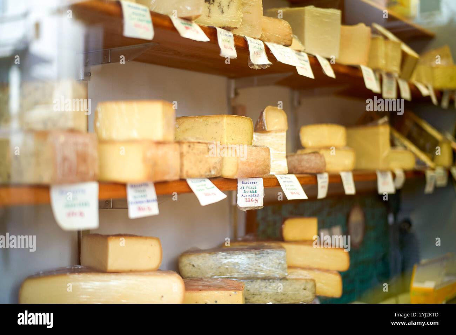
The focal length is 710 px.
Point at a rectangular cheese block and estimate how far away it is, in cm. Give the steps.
Pixel: (102, 287)
Edges: (21, 287), (184, 287)
Span in pixels = 184 - 21 = 163 px
Real span ≈ 28.3 cm
Depth = focal length × real span / span in pixels = 710 × 28.3 / 163 = 123.3 cm
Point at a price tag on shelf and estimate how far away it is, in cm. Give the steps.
Pixel: (75, 205)
Edges: (55, 185), (96, 227)
Span in pixels = √((96 - 55)² + (227 - 185)²) = 59 px
Real span ≈ 8.9 cm
Depth = focal length × real span / span in pixels = 710 × 8.9 / 59 = 107.1 cm
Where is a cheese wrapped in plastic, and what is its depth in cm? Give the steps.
Pixel: (234, 262)
Edges: (179, 264), (285, 261)
Span in pixels = √((285 - 179)² + (264 - 261)²) = 106 px
Real span ≈ 22.9 cm
Depth = focal length × real span / span in pixels = 710 × 22.9 / 106 = 153.4 cm
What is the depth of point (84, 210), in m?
1.074
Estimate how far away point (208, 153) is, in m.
1.285
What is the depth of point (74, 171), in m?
1.064
